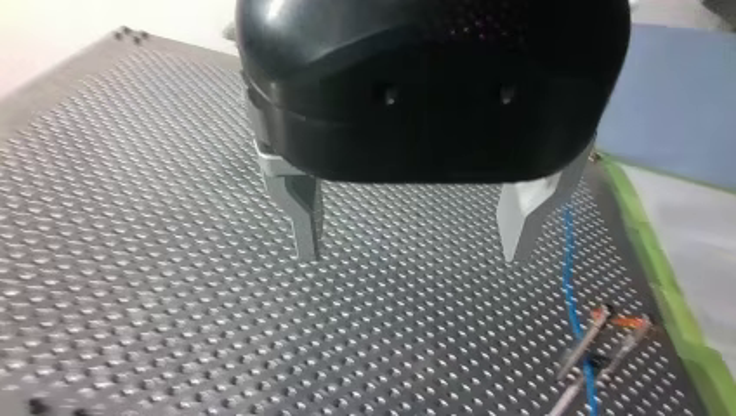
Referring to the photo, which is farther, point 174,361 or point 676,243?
point 676,243

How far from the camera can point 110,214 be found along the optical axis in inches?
20.14

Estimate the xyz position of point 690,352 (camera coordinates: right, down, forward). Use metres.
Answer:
(0.323, 0.131, 0.541)

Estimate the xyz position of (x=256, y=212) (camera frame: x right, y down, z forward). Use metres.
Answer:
(-0.127, -0.013, 0.567)

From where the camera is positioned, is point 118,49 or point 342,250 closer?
point 342,250

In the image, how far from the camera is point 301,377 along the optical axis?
0.414 m

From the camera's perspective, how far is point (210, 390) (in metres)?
0.387

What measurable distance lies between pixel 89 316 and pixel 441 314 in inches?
11.92

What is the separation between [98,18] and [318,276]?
805mm

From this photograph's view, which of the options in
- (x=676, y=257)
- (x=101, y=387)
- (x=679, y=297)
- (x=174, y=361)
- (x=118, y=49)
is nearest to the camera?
(x=101, y=387)

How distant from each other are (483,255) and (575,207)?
0.220 metres

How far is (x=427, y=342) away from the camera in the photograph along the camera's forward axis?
47.3 centimetres

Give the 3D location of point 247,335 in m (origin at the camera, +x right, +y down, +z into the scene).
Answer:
(-0.104, 0.091, 0.434)

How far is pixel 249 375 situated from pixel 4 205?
293 millimetres

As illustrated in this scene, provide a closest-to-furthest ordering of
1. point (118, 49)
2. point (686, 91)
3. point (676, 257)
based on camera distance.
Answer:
1. point (676, 257)
2. point (118, 49)
3. point (686, 91)

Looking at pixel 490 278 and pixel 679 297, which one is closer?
pixel 490 278

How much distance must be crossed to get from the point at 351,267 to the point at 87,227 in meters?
0.249

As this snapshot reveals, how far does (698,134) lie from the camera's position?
1.012 m

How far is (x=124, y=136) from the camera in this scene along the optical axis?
0.626m

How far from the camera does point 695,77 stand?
3.665ft

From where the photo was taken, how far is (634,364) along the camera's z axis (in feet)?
1.667

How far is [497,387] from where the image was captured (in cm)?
45.3

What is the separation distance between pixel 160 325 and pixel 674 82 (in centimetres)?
110.8
